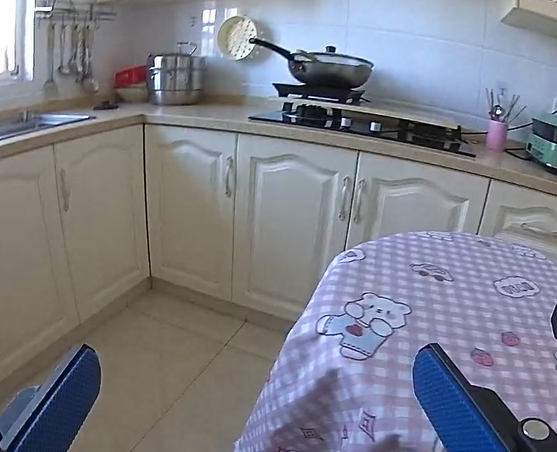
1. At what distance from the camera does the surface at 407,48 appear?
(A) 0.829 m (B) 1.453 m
B
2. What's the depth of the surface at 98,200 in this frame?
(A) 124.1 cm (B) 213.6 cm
A
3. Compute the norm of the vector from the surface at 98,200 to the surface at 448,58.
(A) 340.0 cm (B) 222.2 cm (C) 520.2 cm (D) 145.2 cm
D
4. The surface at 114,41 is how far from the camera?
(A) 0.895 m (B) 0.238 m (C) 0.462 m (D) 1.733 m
D
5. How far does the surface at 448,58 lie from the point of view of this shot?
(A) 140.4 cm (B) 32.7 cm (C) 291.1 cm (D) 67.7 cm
A
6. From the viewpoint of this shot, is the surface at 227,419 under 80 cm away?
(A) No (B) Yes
A
